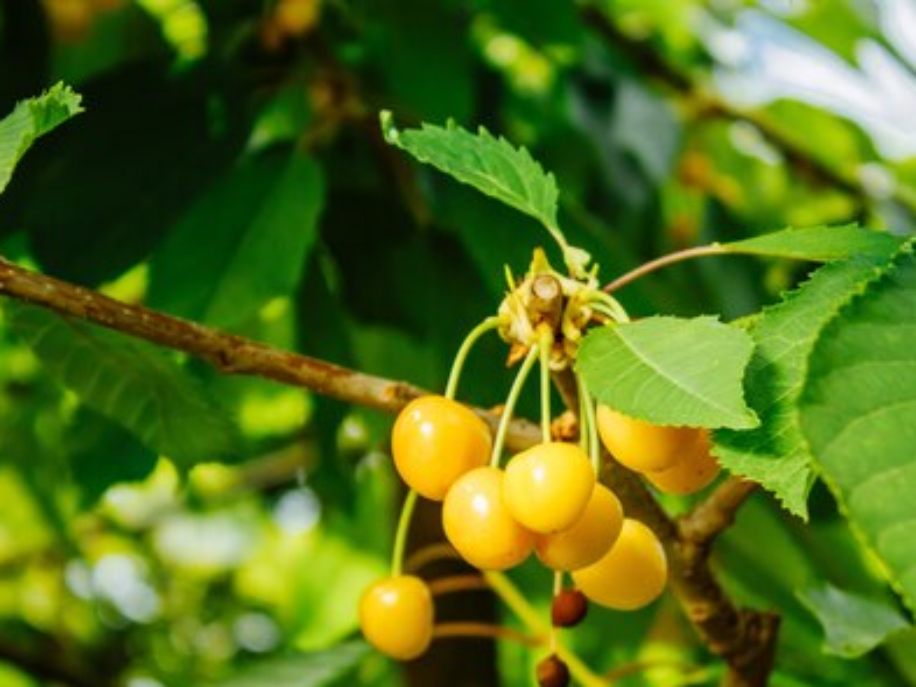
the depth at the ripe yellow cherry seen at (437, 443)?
17.5 in

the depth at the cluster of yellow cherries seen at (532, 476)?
16.6 in

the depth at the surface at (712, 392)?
15.7 in

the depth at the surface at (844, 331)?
15.3 in

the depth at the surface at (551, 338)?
17.0 in

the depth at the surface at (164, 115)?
29.6 in

